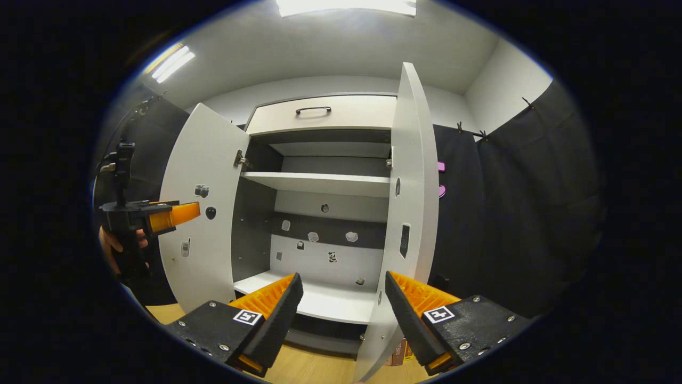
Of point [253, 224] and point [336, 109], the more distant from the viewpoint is point [253, 224].
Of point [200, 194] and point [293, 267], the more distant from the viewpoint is point [293, 267].
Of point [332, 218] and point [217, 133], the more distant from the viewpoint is point [332, 218].
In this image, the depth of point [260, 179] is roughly 0.497 metres.
